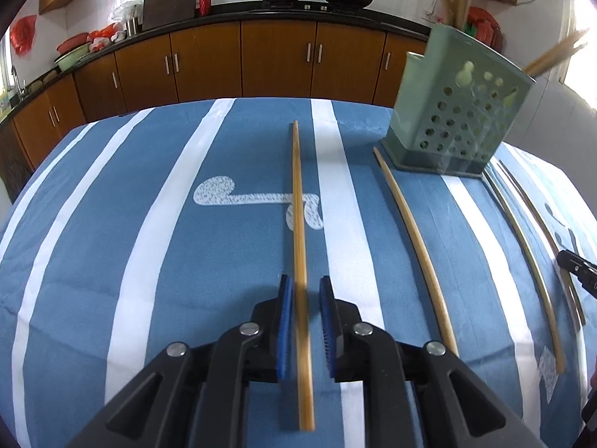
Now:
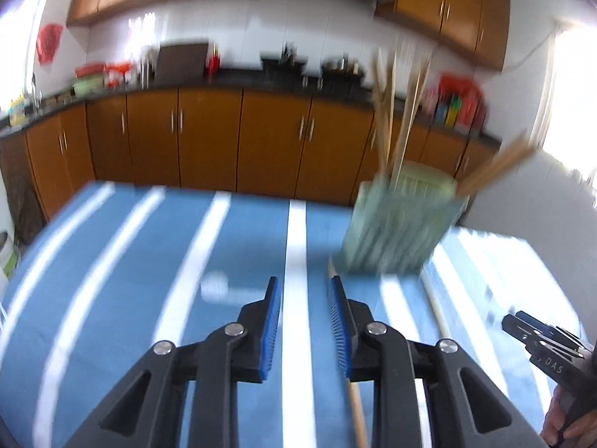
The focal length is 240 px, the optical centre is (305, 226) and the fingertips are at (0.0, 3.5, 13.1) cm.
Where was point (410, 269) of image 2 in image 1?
[472, 170]
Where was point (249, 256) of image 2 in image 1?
[263, 150]
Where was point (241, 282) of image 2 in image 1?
[254, 183]
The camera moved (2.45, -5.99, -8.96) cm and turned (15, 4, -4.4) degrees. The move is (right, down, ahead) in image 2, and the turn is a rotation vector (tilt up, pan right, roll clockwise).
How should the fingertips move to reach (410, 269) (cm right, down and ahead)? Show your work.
Match in image 1: (472, 170)
Lens distortion: too large to triangulate
Depth by eye ≈ 32.0 cm
Right of the camera ≈ 15.2 cm
Down from the camera ≈ 6.3 cm
From the fingertips = (right, down, depth) - fingertips = (15.2, 6.3, 32.0) - (0.0, 3.5, 13.1) = (15.2, 2.8, 18.9) cm
Between the fingers? no
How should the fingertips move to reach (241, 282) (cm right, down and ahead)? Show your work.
Match in image 1: (254, 183)
Lens distortion: too large to triangulate
Depth by eye ≈ 28.1 cm
Right of the camera ≈ -7.8 cm
Down from the camera ≈ 6.9 cm
From the fingertips = (right, down, depth) - fingertips = (-7.8, 6.9, 28.1) - (0.0, 3.5, 13.1) = (-7.8, 3.4, 15.0) cm
Between the fingers? no
